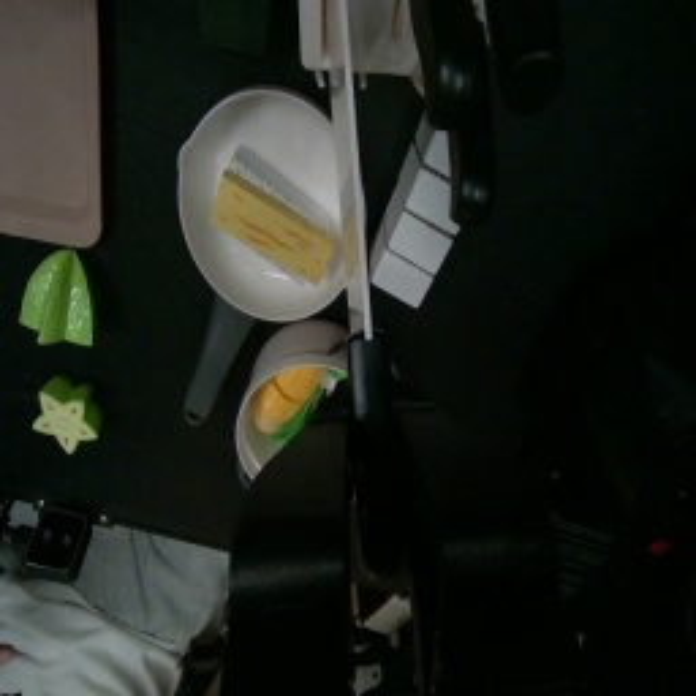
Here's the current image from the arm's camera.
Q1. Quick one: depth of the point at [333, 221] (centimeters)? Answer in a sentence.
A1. In this image, the depth of the point at [333, 221] is roughly 28.6 cm.

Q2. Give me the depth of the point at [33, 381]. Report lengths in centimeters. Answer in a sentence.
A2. Measured from the camera, the point at [33, 381] is 35.5 cm away.

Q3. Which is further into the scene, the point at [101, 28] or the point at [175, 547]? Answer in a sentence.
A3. Ranking the point at [101, 28] and the point at [175, 547] by depth, the farther comes out as the point at [175, 547].

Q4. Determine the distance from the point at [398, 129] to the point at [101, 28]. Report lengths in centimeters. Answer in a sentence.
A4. The real-world distance between the point at [398, 129] and the point at [101, 28] is approximately 17.7 cm.

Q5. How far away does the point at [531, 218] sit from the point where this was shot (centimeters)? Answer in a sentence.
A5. Seen from the camera, the point at [531, 218] lies at a depth of 29.5 cm.

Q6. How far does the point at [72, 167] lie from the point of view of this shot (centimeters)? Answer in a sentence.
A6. The point at [72, 167] is at a depth of 27.1 cm.

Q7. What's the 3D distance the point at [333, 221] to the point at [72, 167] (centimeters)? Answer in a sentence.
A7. The point at [72, 167] lies at a distance from the point at [333, 221] of about 16.9 cm.

